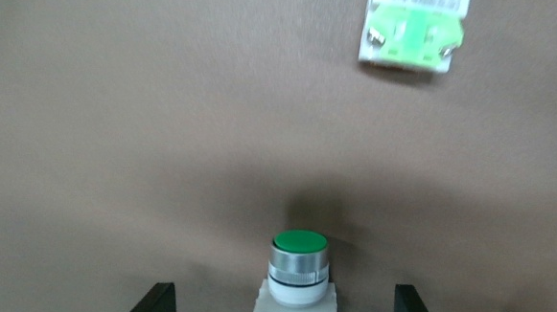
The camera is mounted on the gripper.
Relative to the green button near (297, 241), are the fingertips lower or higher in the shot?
lower

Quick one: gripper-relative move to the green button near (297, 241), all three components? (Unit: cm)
right: 0 centimetres; up: 2 centimetres; forward: 1 centimetre

